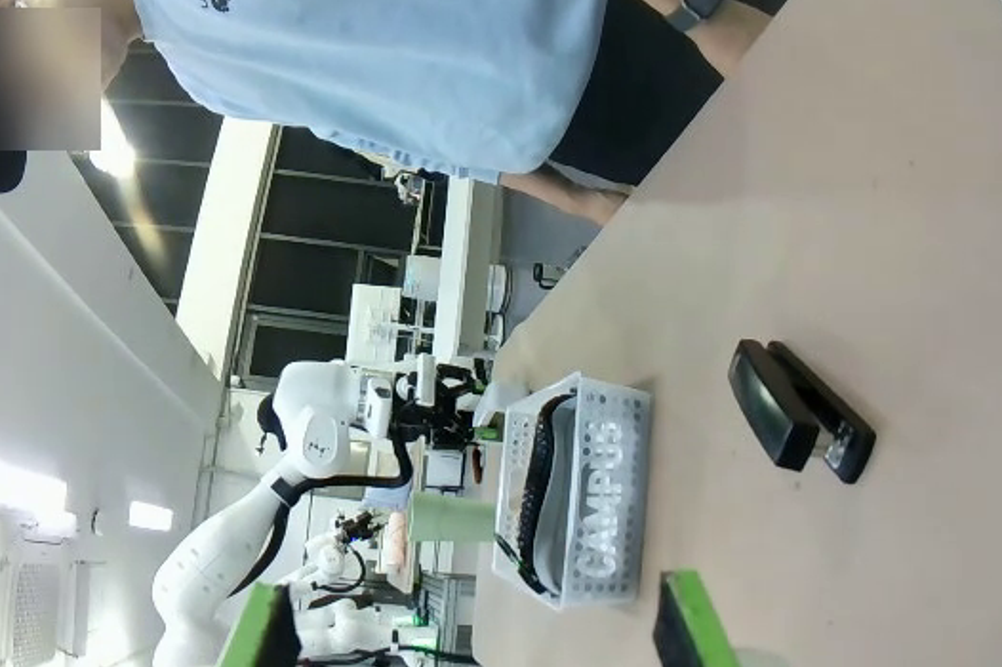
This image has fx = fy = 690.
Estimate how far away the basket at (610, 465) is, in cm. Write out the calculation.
Real size ≈ 20.5 cm
Edges: (562, 609), (583, 376)
Apparent size = sqrt((583 - 562)^2 + (609 - 376)^2) = 234 px
Distance = focal length * real size / apparent size = 690 * 20.5 / 234 = 60.4 cm
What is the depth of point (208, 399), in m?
5.448
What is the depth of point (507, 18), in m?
0.620
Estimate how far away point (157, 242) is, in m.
5.880
